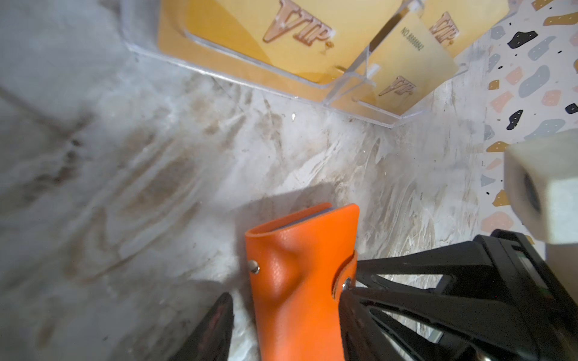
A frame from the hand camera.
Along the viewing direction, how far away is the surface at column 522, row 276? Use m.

Its depth is about 0.110 m.

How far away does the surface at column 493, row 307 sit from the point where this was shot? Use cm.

It's roughly 10.0 cm from the lens.

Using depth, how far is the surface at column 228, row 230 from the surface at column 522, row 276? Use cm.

approx 15.9 cm

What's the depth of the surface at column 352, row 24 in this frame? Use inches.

Roughly 3.4 in from the viewpoint.

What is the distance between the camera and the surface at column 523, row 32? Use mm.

About 469 mm from the camera.

